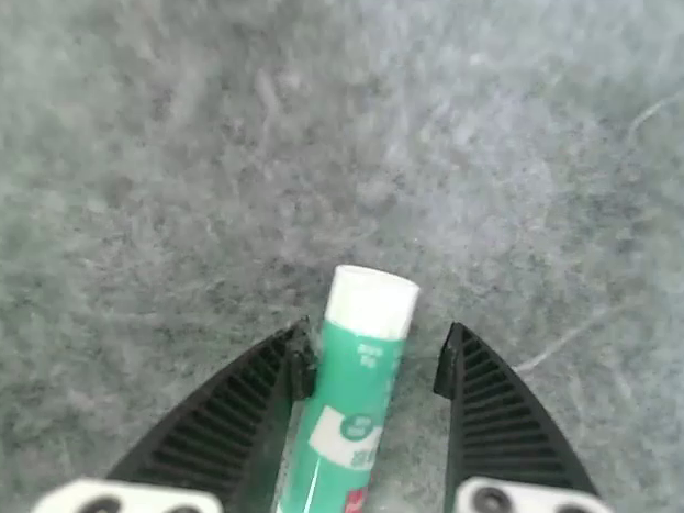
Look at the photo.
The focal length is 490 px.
1. Range to the spot at (417,281)? No need to be exact.
Approx. 0.13 m.
2. For the spot at (238,438) and the spot at (199,42), whose distance to the camera is larger?
The spot at (199,42).
3. Could you estimate how far the spot at (637,185) is from the camera? No need to be exact.
Approx. 0.13 m.
4. Looking at this photo, what's the depth of the spot at (62,419)? No need to be exact.
Approx. 0.13 m.
5. How much distance separates the camera from the spot at (379,17)? No need to be exact.
Approx. 0.12 m.
6. Is the camera more than 0.05 m away from the spot at (14,142)?
Yes.
7. From the spot at (62,419), how far is the spot at (417,281)? No need to be exact.
Approx. 0.10 m.
